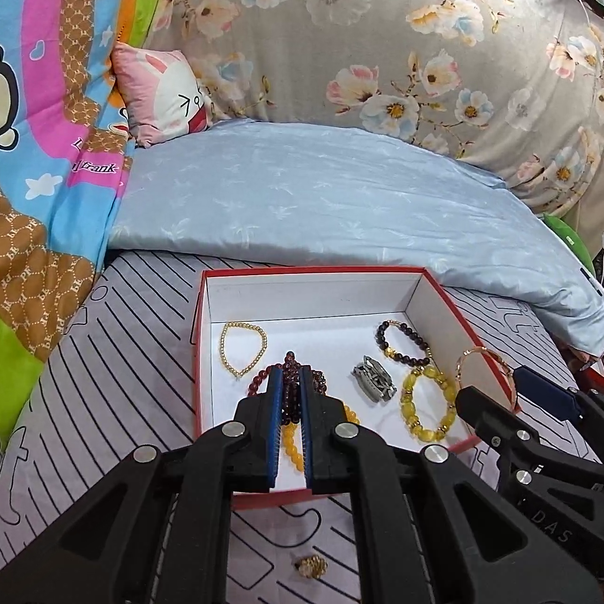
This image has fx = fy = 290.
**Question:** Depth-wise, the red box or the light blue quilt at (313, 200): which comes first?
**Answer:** red box

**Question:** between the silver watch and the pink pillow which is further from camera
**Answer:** pink pillow

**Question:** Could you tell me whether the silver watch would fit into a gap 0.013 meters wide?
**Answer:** no

